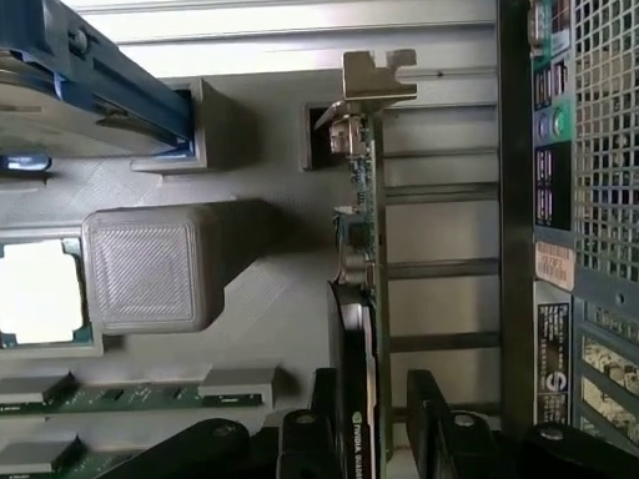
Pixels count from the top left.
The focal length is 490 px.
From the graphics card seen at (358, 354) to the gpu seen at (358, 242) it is 4.1 cm.
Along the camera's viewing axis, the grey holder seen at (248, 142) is 24.7 cm out.
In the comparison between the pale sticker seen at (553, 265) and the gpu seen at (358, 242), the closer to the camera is the gpu.
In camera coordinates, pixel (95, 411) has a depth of 23.1 cm.
